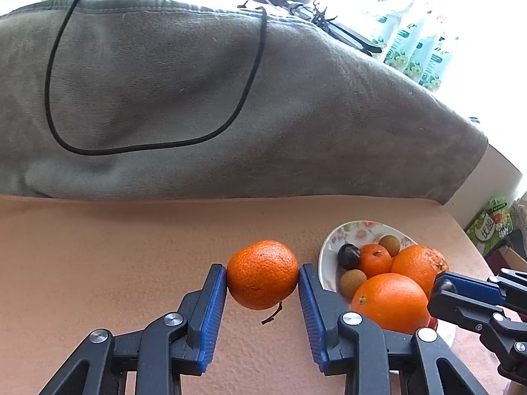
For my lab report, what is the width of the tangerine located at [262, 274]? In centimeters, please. Maybe 3.2 cm.
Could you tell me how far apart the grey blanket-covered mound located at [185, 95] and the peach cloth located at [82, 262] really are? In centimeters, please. Approximately 16.4 cm.
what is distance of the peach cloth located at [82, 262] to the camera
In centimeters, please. About 17.4 cm.
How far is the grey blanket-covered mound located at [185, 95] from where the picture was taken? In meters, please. Depth: 0.180 m.
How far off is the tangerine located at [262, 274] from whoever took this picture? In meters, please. About 0.111 m.
